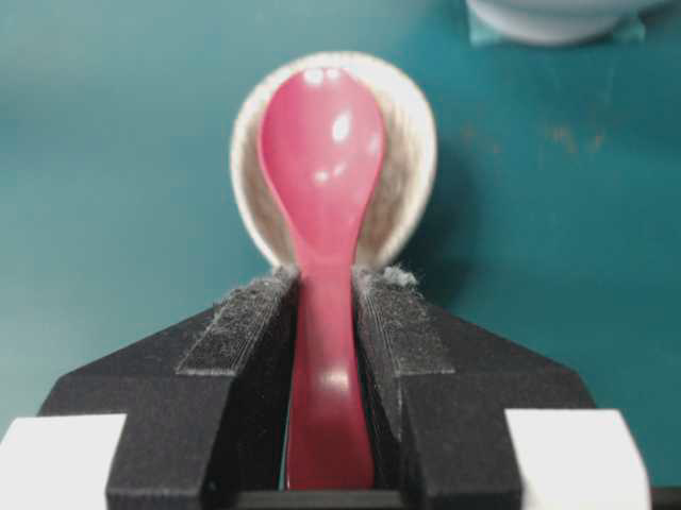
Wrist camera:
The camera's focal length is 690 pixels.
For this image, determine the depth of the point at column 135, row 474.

approximately 73 mm

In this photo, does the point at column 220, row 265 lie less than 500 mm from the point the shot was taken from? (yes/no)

yes

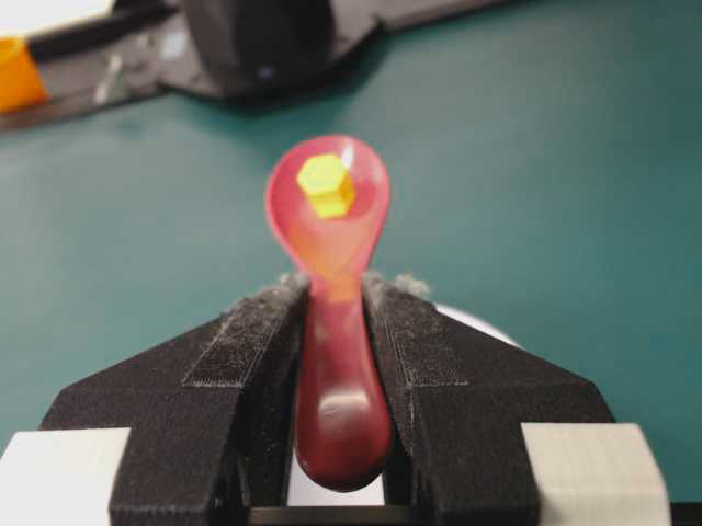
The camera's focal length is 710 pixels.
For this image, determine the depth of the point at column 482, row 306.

approximately 397 mm

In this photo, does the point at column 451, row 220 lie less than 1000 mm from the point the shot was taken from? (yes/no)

yes

